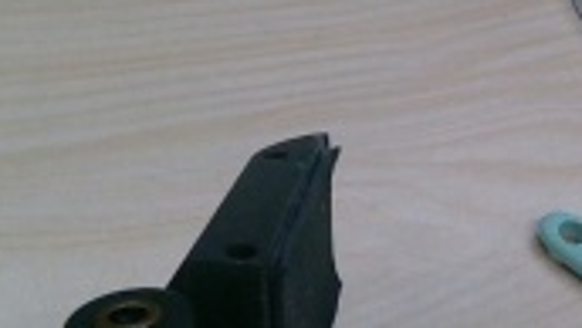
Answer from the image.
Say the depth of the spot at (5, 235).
18.9 centimeters.
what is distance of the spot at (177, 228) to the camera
19.1 centimeters.
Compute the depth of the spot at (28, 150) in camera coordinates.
20.5 centimeters.
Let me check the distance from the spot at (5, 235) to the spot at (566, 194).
14.6 centimeters.
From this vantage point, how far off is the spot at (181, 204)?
19.6 centimeters.
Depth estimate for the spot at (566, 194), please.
20.2 centimeters.
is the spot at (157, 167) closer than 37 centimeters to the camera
Yes.
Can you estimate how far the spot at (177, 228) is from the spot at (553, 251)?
9.6 centimeters.
